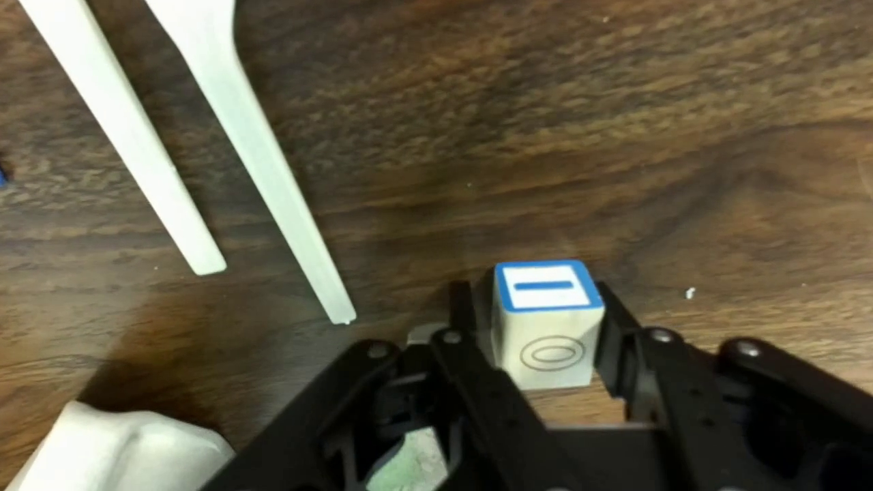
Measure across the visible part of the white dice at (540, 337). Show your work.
Actual size ≈ 4.2 cm
Edge pixels: (531, 390), (555, 260)
Size in pixels = √((555 - 531)² + (390 - 260)²) = 132 px
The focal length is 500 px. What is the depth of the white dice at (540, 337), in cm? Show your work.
Distance from the camera = focal length · actual size / size in pixels = 500 · 4.2 / 132 = 15.9 cm
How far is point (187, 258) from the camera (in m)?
0.16
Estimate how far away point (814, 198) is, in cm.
16.1
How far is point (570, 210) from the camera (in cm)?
15.8
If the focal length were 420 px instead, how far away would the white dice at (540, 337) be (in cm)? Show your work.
Distance from the camera = focal length · actual size / size in pixels = 420 · 4.2 / 132 = 13.4 cm
